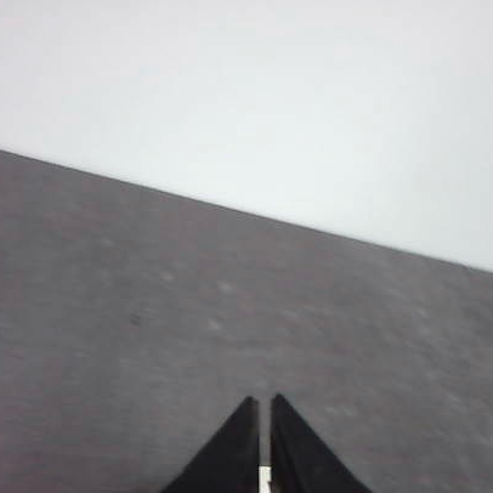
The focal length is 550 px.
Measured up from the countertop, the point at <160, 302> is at 0.0 cm.
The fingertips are 24.2 cm off the countertop.
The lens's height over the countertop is 32.8 cm.
